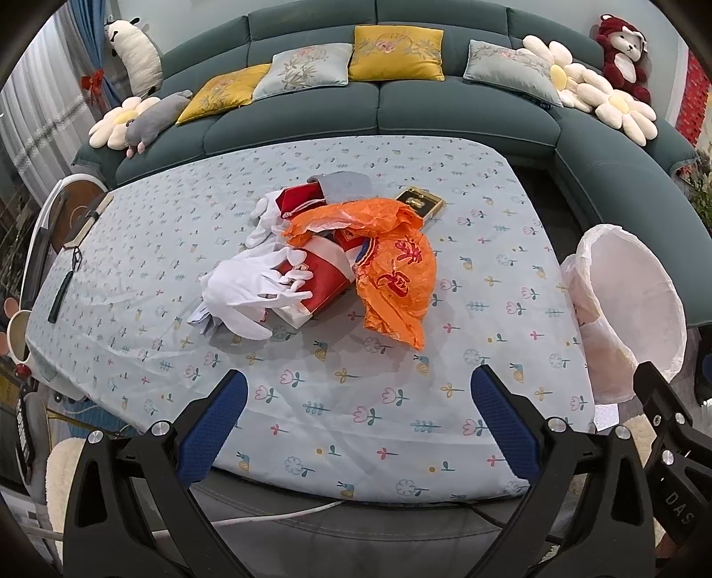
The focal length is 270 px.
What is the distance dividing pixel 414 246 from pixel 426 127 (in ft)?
2.46

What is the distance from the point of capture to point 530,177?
1.05 meters

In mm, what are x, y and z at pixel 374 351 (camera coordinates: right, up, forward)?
(17, -59, 253)

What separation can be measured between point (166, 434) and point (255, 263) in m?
0.22

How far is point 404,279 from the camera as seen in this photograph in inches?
9.63

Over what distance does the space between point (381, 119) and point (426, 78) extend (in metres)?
0.34

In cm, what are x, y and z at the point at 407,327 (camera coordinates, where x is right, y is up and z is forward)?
(4.3, -3.3, 22.8)

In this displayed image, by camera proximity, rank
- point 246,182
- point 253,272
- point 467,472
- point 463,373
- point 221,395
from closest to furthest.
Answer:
point 221,395, point 467,472, point 463,373, point 253,272, point 246,182

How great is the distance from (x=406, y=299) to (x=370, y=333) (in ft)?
0.16

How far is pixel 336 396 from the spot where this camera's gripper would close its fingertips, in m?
0.12

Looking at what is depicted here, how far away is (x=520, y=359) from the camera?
228 mm

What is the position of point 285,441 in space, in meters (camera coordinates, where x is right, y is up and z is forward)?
(-0.063, -0.135, 0.210)

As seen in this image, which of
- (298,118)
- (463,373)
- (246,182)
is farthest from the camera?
(298,118)

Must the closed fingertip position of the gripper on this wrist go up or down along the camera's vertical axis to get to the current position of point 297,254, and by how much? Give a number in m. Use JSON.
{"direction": "up", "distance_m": 0.068}

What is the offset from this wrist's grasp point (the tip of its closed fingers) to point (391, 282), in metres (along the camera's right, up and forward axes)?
(0.030, 0.040, 0.110)

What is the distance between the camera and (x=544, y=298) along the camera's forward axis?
26.0 centimetres

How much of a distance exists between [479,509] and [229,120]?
50.19 inches

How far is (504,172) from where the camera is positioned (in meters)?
0.40

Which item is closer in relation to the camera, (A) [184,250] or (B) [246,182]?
(A) [184,250]

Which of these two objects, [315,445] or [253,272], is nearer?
[315,445]

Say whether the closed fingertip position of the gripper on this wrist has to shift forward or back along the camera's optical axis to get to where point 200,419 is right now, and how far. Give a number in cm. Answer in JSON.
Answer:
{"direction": "back", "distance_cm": 5.8}

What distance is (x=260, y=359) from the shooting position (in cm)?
25.8

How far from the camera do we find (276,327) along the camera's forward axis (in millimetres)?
278

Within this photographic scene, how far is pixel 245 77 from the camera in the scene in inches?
36.62

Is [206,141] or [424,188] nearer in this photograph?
[424,188]

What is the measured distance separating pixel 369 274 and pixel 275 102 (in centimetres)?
101.1

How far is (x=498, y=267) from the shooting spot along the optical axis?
291 mm
